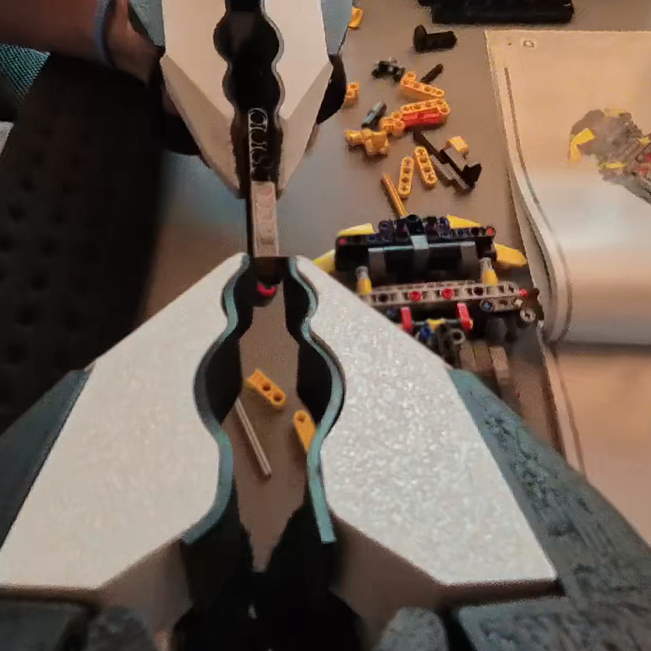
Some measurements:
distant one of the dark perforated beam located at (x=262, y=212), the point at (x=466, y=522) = dark perforated beam located at (x=262, y=212)
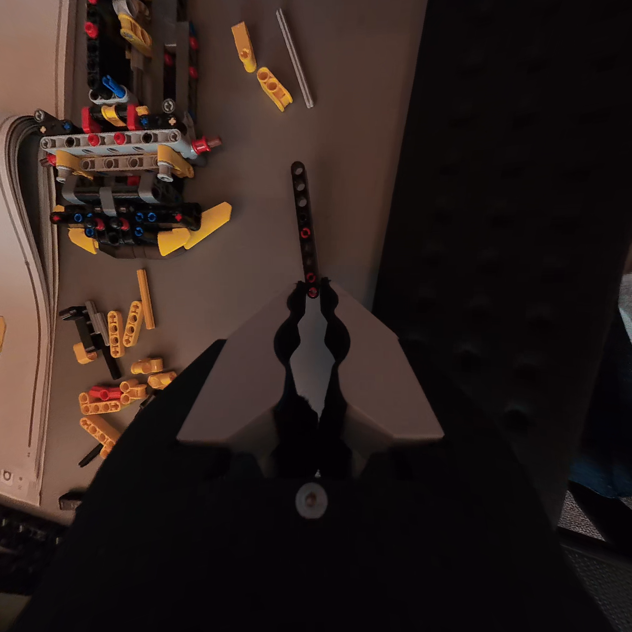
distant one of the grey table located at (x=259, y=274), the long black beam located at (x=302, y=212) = grey table
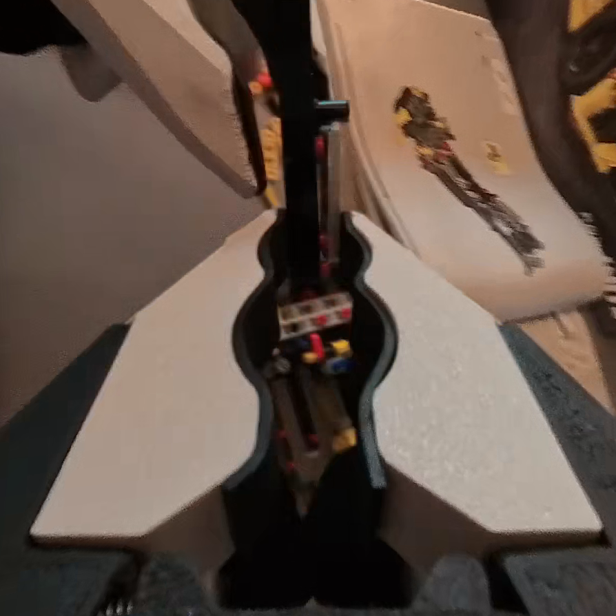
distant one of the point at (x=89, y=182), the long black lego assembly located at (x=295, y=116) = point at (x=89, y=182)
